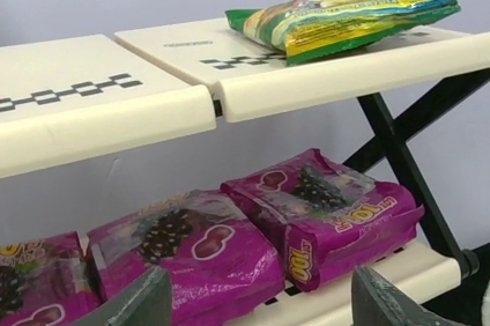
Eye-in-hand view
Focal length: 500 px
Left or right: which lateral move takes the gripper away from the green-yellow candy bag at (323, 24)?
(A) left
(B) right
A
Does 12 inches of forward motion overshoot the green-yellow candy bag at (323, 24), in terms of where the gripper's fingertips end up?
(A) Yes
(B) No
A
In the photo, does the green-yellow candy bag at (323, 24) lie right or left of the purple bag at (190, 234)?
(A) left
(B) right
B
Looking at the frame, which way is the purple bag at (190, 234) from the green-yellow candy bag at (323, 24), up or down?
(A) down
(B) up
A
